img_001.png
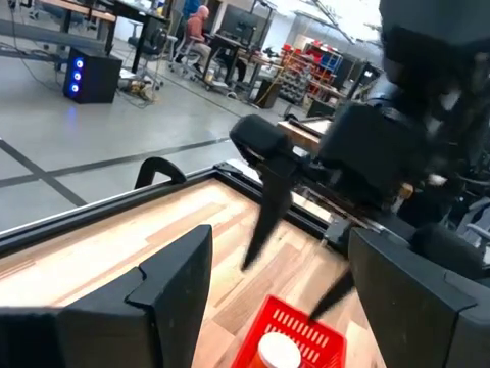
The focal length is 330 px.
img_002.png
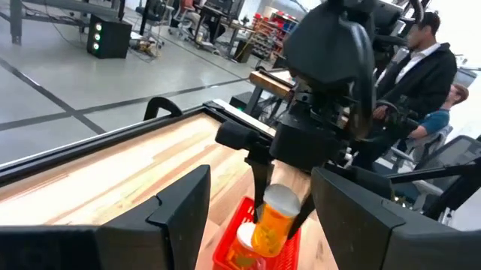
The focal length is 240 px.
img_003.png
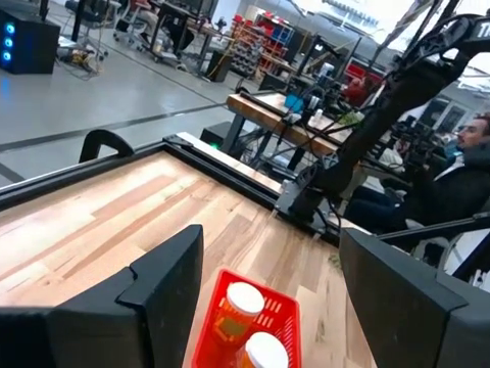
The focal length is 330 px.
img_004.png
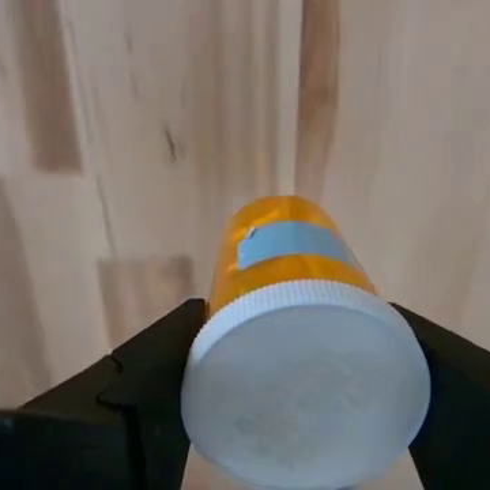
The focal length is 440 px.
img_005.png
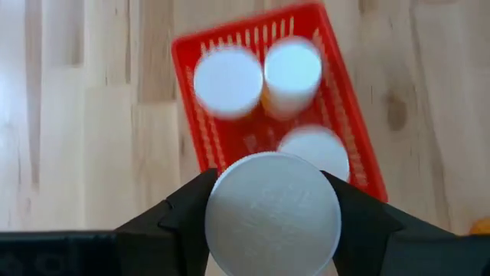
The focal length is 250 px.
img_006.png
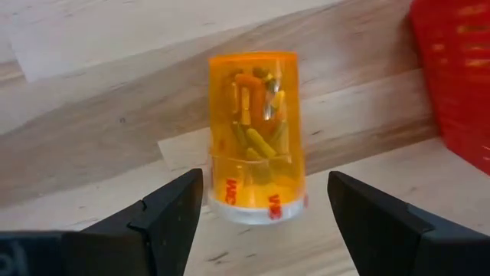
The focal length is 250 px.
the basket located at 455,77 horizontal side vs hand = right
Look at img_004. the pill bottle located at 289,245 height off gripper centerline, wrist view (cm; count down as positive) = -2.4
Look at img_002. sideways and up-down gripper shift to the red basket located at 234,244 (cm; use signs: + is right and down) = [-2.0, +19.6]
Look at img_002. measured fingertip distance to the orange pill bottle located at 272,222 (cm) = 16.7
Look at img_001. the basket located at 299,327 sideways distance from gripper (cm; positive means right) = +4.6
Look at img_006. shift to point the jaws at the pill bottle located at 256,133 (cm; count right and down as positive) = [-0.6, -2.5]
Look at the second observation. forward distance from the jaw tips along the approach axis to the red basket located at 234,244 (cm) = 16.6
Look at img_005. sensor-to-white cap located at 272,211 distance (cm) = 7.7
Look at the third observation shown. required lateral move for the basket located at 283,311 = right
